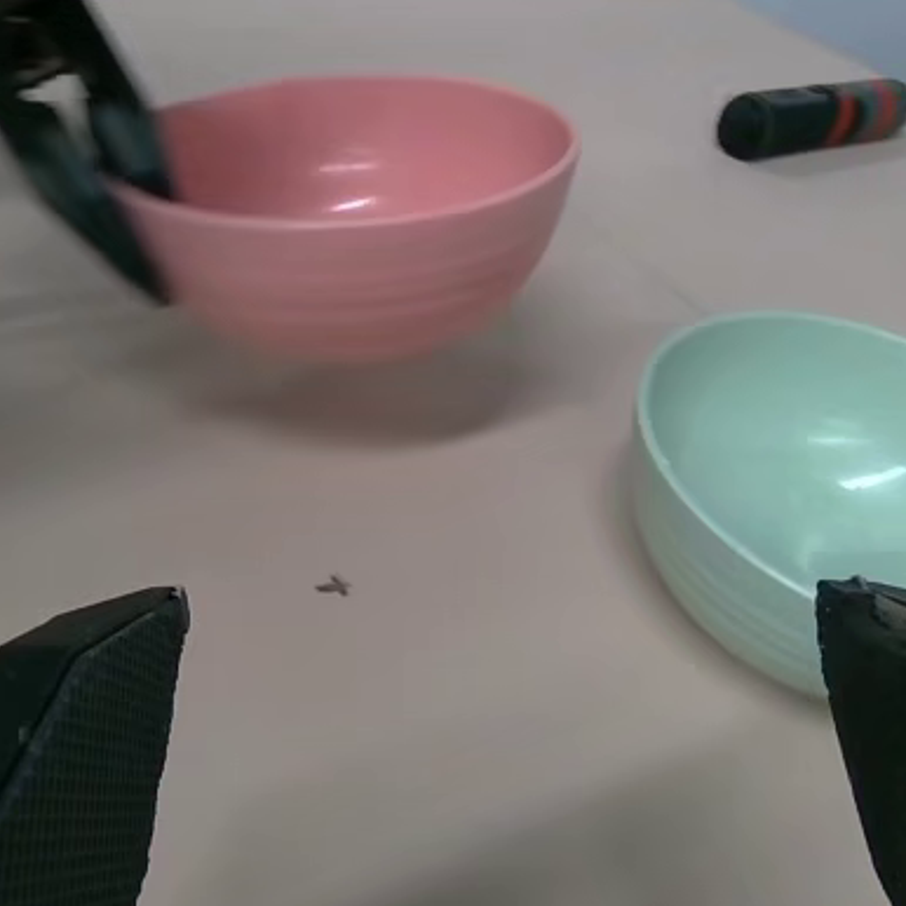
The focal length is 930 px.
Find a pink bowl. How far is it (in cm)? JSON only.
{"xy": [348, 198], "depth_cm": 32.7}
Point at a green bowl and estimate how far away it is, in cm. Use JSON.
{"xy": [890, 494], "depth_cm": 27.0}
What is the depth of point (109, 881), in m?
0.077
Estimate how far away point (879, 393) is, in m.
0.276
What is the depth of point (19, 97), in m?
0.251
